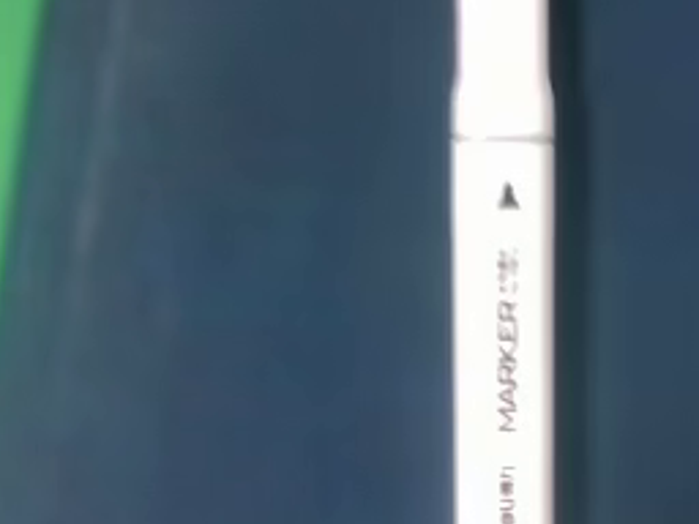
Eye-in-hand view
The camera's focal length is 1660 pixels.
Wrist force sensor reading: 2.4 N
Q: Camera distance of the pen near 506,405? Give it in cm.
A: 27.4 centimetres.
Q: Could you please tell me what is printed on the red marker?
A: The marker is actually white; it reads "MARKER".
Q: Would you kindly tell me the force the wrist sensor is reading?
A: 2.4 N
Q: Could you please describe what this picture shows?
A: A white marker with dark printing on it lies upright in the view against a dark blue surface, with a bit of green at the left edge.
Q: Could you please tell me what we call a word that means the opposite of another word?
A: An antonym.
